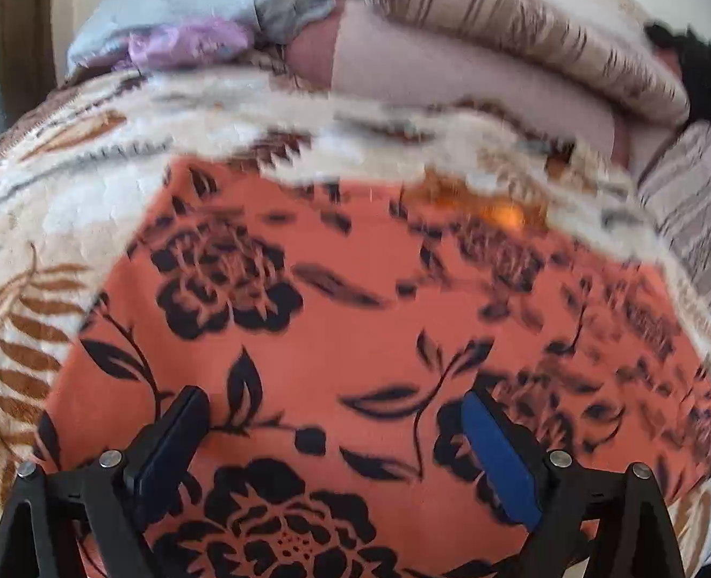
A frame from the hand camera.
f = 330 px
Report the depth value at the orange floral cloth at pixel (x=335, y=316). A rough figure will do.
0.15m, roughly.
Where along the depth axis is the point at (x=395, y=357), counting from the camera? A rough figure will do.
Somewhere near 0.14m.
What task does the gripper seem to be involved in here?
It seems to be folding or spreading out a piece of fabric on a bed.
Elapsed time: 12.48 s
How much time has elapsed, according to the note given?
The elapsed time is 12.48 s.
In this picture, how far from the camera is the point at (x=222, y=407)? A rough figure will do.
It's roughly 0.11m from the lens.
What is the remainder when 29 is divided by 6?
The remainder is 5.
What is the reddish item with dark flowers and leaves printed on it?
A piece of floral fabric
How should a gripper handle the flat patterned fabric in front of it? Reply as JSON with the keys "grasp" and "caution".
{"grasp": "pinch an edge or corner gently", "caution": "avoid catching the bedding underneath"}
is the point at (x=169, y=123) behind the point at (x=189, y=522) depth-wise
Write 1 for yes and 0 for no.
1
